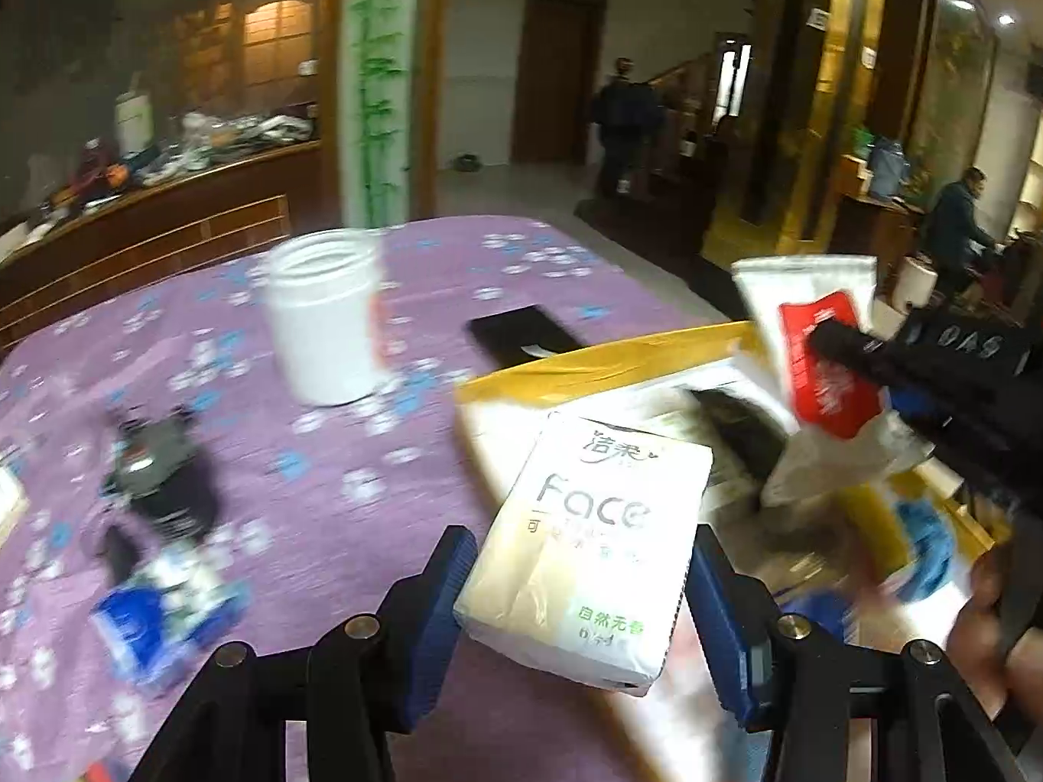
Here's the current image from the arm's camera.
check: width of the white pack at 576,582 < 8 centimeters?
Yes
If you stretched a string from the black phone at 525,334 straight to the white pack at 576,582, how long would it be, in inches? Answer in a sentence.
Measured point to point, the black phone at 525,334 and the white pack at 576,582 are 12.4 inches apart.
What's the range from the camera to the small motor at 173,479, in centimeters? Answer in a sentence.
The camera is separated from the small motor at 173,479 by 17.9 centimeters.
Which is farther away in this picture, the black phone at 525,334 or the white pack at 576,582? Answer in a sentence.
From the camera's viewpoint, the farther of the black phone at 525,334 and the white pack at 576,582 is the black phone.
